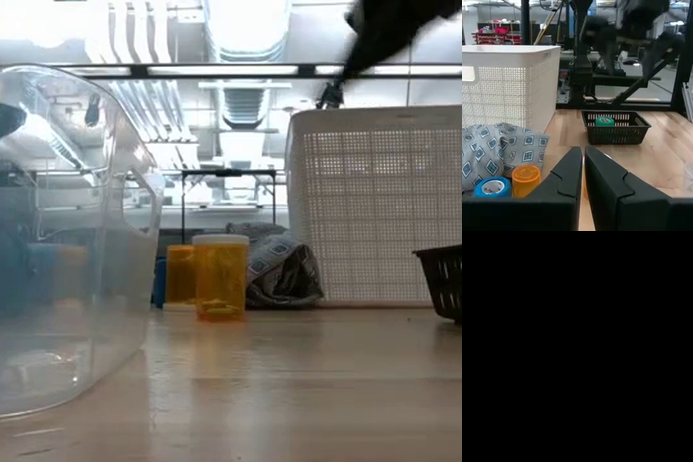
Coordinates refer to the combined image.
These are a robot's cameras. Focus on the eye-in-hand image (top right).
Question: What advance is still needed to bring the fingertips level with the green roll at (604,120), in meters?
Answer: 0.393 m more.

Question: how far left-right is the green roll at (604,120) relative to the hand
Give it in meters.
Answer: For the green roll at (604,120): 0.089 m to the right.

